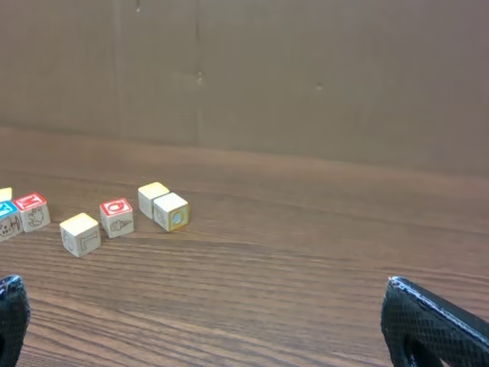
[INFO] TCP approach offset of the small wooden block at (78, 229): 24.3 centimeters
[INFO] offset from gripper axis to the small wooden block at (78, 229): Left: 13.0 centimeters and down: 15.0 centimeters
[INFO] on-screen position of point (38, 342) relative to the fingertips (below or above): Below
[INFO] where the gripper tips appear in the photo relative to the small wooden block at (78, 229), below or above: Below
